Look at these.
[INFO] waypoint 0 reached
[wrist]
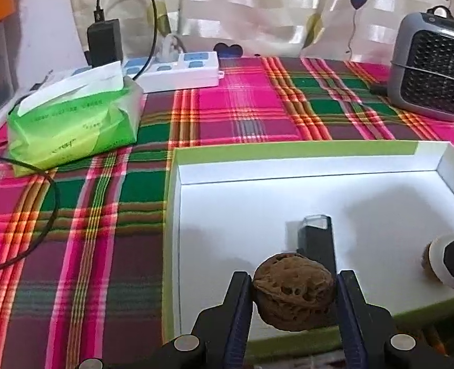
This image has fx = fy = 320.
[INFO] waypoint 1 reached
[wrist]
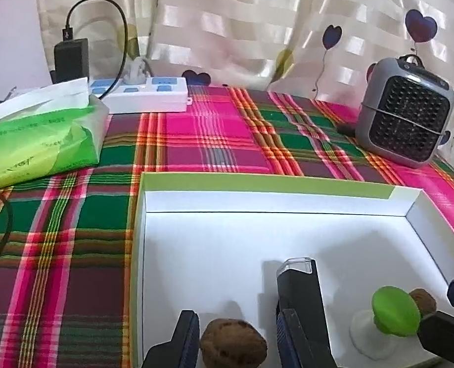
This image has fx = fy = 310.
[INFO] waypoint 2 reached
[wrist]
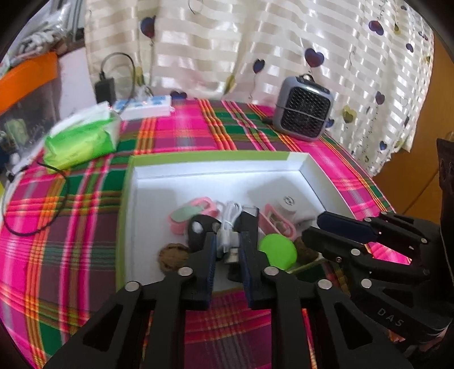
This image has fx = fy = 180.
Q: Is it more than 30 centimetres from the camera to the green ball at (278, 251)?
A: nope
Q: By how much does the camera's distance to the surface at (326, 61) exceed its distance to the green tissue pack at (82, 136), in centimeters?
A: 16.2
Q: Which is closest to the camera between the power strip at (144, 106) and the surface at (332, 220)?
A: surface at (332, 220)
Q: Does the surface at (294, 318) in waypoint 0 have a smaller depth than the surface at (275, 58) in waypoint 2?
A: yep
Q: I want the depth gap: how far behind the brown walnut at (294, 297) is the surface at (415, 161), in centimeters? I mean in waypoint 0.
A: 15.4
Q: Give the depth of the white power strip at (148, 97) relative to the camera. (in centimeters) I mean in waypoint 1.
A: 35.7
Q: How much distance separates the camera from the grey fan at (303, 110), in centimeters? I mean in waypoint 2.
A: 30.3
